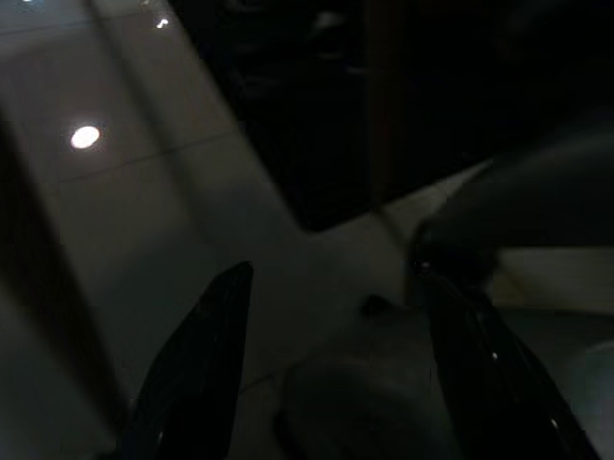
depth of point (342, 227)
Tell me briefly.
From where the picture was taken, point (342, 227) is about 87.8 cm away.
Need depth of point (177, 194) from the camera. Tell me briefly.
Point (177, 194) lies at roughly 86.4 cm from the camera.
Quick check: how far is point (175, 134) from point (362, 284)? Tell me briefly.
In the real scene, point (175, 134) and point (362, 284) are separated by 56.8 cm, point to point.
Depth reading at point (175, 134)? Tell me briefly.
The estimated depth of point (175, 134) from the camera is 92.9 cm.
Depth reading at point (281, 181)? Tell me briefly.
Point (281, 181) appears at a camera distance of 91.4 cm.
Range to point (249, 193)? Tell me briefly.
The camera is separated from point (249, 193) by 88.9 cm.
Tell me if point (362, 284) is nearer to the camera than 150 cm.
yes
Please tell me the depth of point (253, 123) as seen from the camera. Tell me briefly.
The distance between the lens and point (253, 123) is 97.7 cm.
